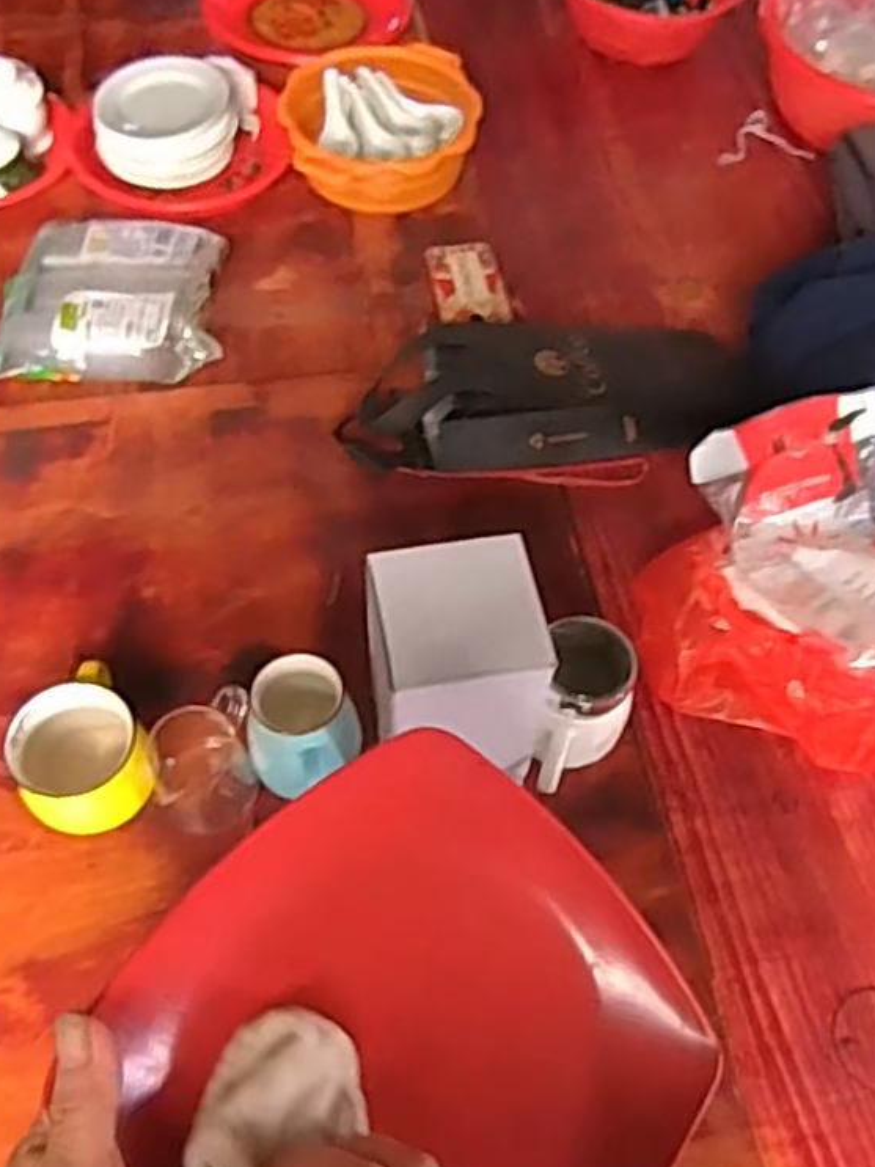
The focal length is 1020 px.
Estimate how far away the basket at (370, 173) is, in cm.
115.8
